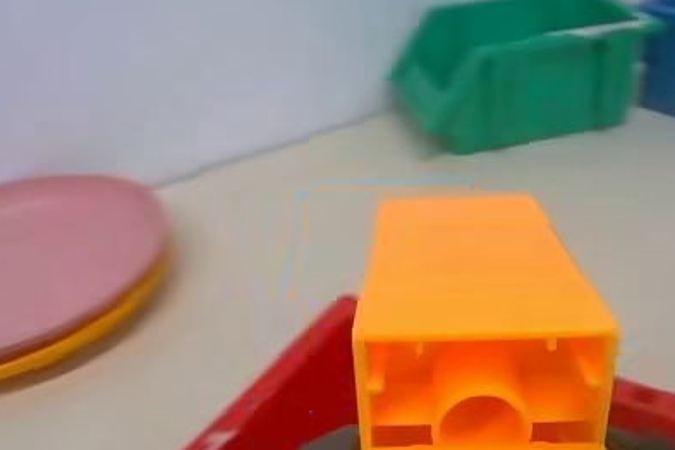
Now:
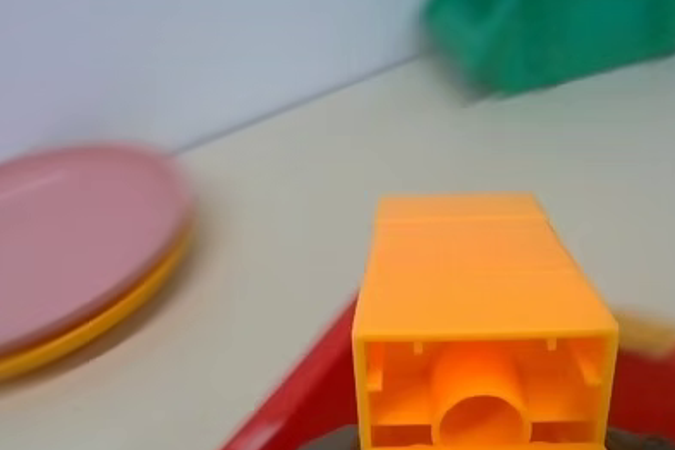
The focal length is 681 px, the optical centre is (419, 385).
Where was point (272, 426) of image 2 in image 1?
[236, 426]
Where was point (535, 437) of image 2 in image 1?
moved
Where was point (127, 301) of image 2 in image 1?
[107, 319]
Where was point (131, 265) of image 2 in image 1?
[112, 286]
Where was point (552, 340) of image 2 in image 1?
moved
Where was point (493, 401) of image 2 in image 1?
moved
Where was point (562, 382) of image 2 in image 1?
moved
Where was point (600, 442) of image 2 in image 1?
on the gripper
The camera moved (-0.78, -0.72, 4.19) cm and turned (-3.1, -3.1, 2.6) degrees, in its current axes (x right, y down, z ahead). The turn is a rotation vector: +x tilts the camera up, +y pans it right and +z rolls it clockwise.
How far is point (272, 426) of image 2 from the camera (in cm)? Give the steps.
In image 1: (236, 426)
Lens distortion: small
Without the rotation = (236, 426) rotated by (3.1, 3.1, -2.6) degrees = (276, 396)
Shift in y = 396 - 426 = -30 px
Pixels from centre = 396 - 385 = 11 px
Depth = (focal length * move down - pixels from centre * move ahead) / shift = (681 * (-0.72) - 11 * 4.19) / (-30) = (-490.32 - 46.09) / (-30) = -536.41 / (-30) = 17.9 cm
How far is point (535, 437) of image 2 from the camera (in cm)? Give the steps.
In image 1: it moved, so can't triangulate
Depth by eye ≈ 8.8 cm
